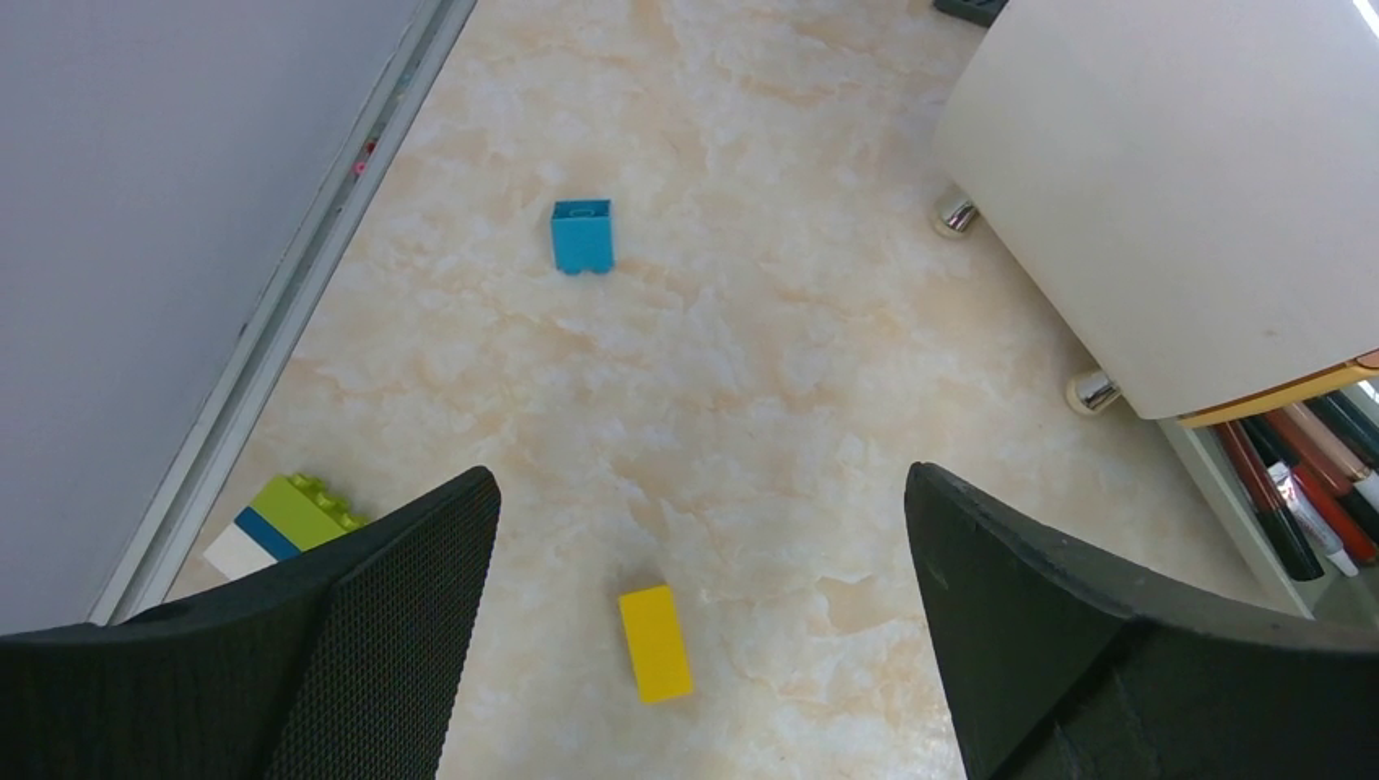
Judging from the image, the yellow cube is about 49 mm long.
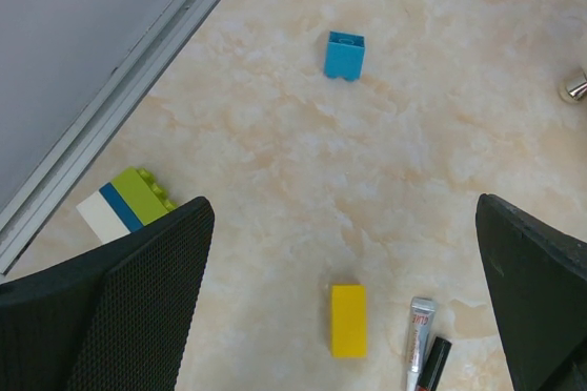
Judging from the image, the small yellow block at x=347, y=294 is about 50 mm long.
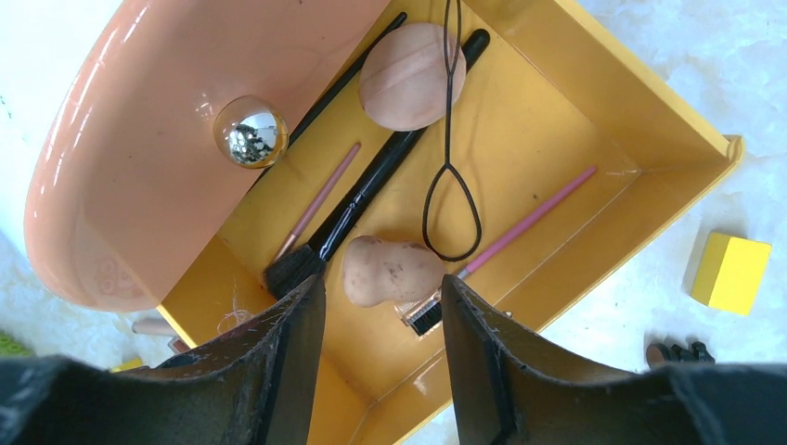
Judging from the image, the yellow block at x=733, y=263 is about 49 mm long.
